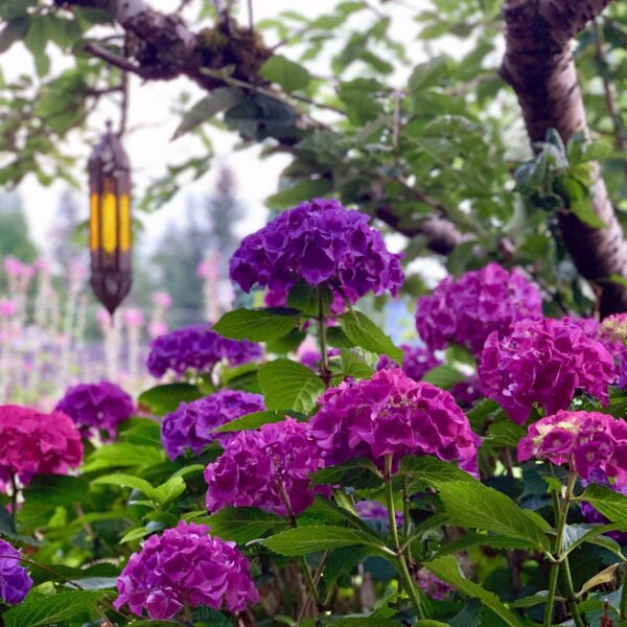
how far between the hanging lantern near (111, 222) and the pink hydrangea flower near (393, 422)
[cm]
152

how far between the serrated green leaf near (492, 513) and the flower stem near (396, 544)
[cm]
10

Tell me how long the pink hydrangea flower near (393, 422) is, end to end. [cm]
16

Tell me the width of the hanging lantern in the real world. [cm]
8

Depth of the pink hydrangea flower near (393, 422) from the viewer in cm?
135

